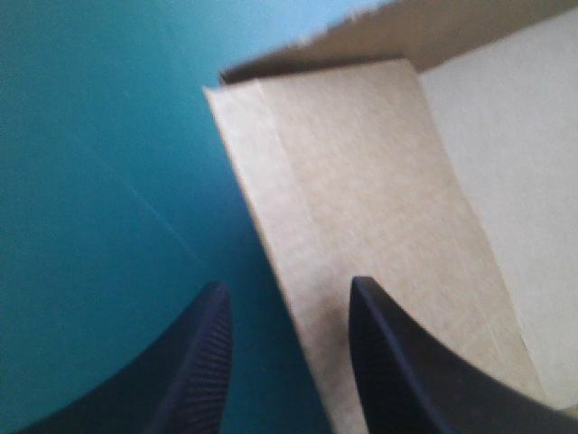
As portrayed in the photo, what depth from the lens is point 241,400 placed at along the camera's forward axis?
0.228 meters

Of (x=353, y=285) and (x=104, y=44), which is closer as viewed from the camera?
(x=353, y=285)

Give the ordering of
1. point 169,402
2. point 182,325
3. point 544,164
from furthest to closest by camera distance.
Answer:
1. point 544,164
2. point 182,325
3. point 169,402

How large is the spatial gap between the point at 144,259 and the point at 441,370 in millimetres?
185

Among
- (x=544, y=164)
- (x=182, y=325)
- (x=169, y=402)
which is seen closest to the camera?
(x=169, y=402)

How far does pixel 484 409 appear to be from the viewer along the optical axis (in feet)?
0.205

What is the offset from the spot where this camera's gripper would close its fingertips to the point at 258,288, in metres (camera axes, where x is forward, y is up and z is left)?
(0.105, -0.016, 0.015)

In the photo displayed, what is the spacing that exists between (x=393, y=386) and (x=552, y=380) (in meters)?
0.177

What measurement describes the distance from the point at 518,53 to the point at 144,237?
7.89 inches

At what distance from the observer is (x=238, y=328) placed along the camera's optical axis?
0.227 metres

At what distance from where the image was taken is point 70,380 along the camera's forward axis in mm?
237

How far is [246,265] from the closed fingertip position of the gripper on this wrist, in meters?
0.108

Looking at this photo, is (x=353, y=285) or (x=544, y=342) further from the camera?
(x=544, y=342)

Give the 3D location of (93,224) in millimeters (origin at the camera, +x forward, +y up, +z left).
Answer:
(233, -15, 99)

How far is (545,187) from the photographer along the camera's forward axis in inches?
8.18

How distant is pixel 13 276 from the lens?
0.238 meters

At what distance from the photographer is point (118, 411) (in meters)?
0.064

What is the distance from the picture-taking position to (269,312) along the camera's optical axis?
22.5 centimetres

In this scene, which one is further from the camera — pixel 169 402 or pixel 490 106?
pixel 490 106

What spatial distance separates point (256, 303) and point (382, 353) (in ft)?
0.477

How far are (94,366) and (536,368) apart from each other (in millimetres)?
219

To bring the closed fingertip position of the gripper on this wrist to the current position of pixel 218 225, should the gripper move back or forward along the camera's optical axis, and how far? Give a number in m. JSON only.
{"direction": "forward", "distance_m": 0.106}

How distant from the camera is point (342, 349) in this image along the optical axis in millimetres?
128

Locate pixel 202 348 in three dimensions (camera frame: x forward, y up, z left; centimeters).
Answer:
(8.7, -3.0, 1.6)

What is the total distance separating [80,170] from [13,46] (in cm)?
7.2

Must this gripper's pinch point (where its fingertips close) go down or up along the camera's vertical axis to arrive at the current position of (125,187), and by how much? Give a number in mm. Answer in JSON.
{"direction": "up", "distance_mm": 35}

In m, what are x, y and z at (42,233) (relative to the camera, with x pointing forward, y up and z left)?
(0.235, -0.020, 0.127)
